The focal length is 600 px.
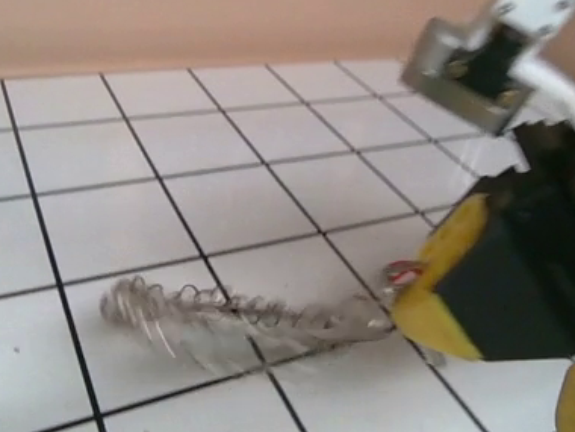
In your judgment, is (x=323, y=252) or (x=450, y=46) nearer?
(x=450, y=46)

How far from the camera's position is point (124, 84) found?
61.0 centimetres

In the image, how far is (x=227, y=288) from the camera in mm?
406

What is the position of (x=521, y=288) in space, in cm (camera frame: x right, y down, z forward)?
(8.3, 2.5, 21.9)

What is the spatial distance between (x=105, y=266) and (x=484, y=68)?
290 mm

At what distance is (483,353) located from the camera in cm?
23.5

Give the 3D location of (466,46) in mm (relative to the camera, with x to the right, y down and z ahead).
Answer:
(58, -55, 193)

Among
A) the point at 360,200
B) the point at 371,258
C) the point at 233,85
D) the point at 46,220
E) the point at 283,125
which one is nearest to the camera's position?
the point at 46,220

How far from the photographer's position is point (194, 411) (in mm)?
328

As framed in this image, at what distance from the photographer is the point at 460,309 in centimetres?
22.9

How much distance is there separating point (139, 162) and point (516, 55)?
37.0cm

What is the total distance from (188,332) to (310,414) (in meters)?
0.088

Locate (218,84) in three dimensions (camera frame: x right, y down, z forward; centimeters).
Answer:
(-7.6, -14.5, 64.9)

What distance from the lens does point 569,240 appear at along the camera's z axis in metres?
0.211

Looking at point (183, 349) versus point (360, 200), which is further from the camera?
point (360, 200)

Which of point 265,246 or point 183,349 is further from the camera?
point 265,246

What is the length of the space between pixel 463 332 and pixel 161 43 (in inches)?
21.27

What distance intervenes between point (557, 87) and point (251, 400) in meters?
0.232

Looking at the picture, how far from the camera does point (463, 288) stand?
0.738ft

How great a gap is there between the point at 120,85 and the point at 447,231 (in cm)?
44.6

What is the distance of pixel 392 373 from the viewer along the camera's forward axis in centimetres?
37.5

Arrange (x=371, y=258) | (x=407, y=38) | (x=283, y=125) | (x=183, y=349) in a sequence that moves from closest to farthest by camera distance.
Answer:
1. (x=183, y=349)
2. (x=371, y=258)
3. (x=283, y=125)
4. (x=407, y=38)

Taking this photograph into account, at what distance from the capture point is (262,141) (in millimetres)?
567
